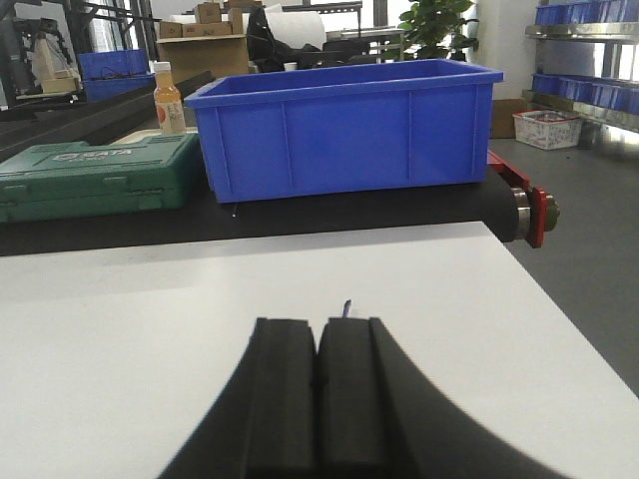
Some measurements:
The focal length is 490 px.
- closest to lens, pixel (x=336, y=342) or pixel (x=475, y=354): Pixel (x=336, y=342).
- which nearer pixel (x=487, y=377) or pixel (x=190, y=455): Pixel (x=190, y=455).
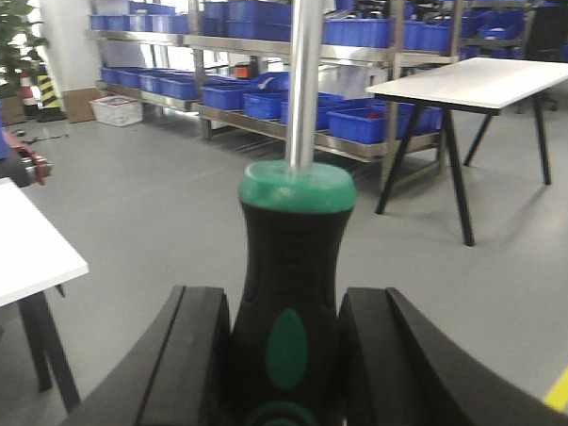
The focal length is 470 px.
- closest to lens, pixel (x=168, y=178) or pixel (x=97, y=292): Pixel (x=97, y=292).
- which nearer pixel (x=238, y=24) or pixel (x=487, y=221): Pixel (x=487, y=221).
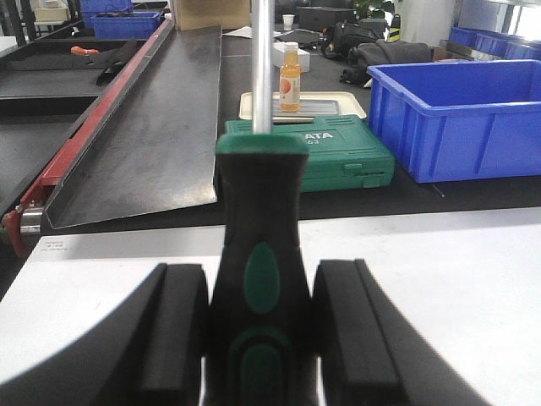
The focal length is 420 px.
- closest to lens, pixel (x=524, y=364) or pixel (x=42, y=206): Pixel (x=524, y=364).
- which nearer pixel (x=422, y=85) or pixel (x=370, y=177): Pixel (x=370, y=177).
